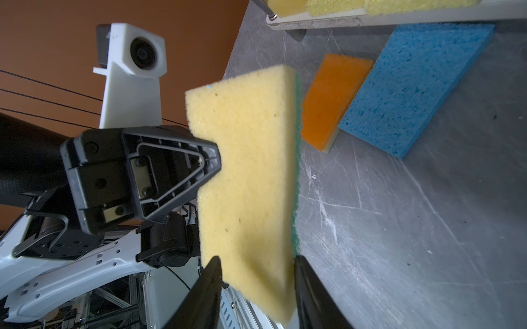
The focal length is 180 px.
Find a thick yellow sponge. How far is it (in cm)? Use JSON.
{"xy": [240, 111], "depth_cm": 9.4}
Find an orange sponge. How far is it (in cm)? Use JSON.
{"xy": [343, 72], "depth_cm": 23.7}
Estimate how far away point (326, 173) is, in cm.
25.4
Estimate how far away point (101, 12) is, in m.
0.399
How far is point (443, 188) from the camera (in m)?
0.169
